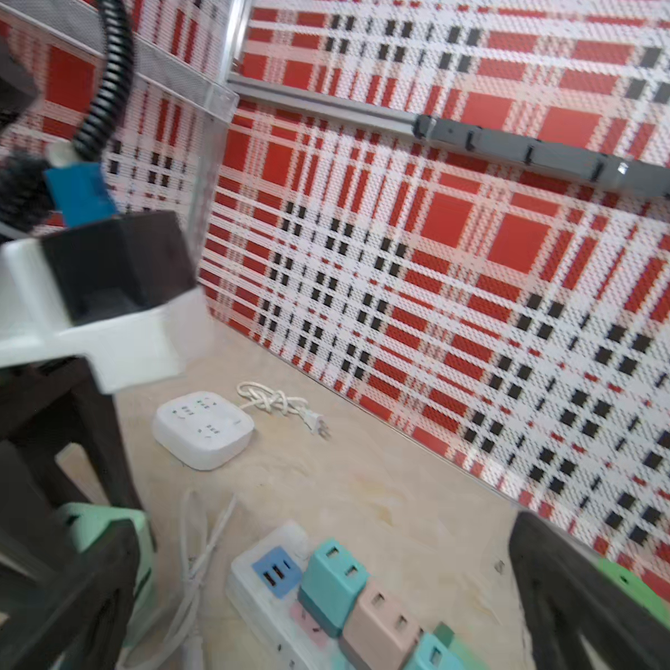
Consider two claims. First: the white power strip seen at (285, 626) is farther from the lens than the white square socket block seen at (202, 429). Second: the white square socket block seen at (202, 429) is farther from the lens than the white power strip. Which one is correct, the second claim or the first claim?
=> the second claim
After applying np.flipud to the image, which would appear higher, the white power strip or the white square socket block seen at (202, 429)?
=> the white power strip
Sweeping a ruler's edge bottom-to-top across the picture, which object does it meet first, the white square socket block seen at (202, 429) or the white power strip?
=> the white power strip
